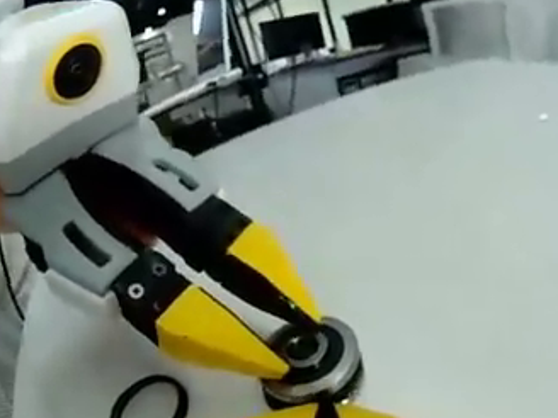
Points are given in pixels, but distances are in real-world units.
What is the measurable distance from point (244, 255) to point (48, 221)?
0.076 meters

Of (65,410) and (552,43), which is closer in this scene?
(65,410)

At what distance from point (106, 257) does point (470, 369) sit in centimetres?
14.5

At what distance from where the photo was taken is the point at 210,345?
0.114 meters

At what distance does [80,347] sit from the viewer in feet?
0.683

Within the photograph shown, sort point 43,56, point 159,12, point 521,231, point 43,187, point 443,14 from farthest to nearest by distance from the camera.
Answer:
point 159,12, point 443,14, point 521,231, point 43,187, point 43,56

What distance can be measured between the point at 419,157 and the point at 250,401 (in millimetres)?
271

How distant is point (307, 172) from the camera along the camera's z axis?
0.371 metres

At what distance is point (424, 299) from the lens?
0.526ft

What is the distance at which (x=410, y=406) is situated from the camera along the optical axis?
11.2cm

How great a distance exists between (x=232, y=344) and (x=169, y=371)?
0.077 metres

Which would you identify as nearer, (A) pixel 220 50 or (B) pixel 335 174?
(B) pixel 335 174

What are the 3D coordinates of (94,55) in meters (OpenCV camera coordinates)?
(-0.057, -0.046, 0.092)

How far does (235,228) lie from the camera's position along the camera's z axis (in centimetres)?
14.3

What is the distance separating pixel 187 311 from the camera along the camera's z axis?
0.385 ft

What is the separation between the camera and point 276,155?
464 millimetres

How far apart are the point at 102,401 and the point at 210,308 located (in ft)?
0.350

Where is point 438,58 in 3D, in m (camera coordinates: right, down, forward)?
(0.744, -0.742, 1.508)

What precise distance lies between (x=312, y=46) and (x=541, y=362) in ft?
8.464

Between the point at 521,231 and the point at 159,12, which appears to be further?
the point at 159,12

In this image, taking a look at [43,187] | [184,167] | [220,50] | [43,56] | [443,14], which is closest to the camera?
[43,56]

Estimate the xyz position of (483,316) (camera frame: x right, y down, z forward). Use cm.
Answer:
(9.1, 4.8, 13.7)

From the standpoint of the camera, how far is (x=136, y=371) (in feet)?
0.572
